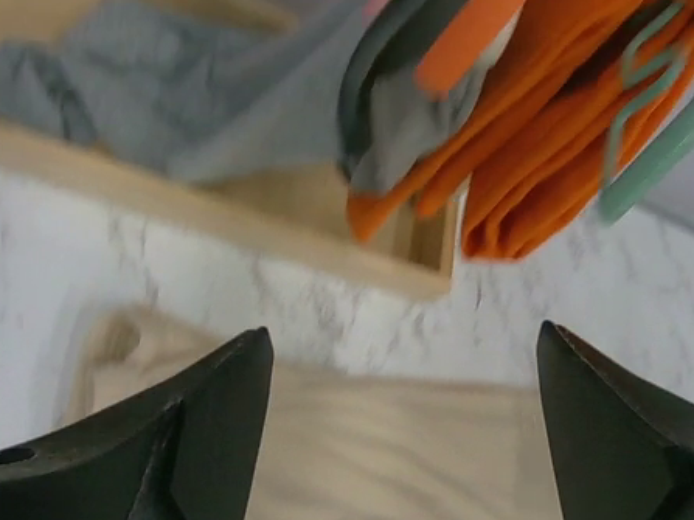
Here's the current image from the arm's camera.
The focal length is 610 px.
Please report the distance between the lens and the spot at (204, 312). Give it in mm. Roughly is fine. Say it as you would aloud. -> five hundred forty-two millimetres
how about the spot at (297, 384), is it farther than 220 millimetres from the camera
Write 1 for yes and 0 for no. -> 1
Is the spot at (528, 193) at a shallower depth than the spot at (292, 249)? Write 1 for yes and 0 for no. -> 1
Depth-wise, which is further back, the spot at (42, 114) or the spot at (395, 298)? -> the spot at (395, 298)
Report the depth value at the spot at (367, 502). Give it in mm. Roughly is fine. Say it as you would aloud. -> five hundred thirty-one millimetres
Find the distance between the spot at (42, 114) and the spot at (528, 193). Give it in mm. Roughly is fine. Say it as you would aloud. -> three hundred eighty-two millimetres
